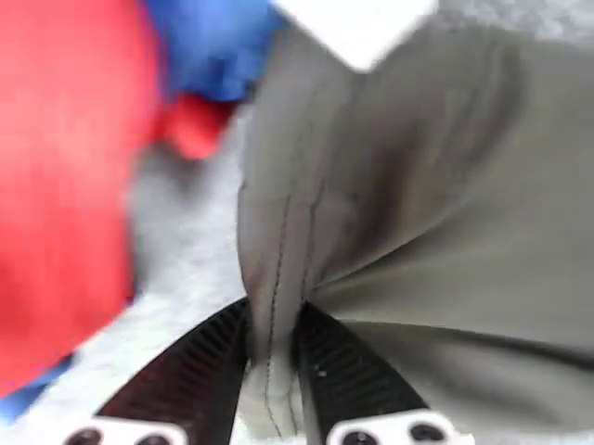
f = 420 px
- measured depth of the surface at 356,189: 119 mm
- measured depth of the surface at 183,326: 159 mm
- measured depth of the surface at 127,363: 175 mm
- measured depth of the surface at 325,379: 87 mm
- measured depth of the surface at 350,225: 124 mm
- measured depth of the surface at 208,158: 112 mm
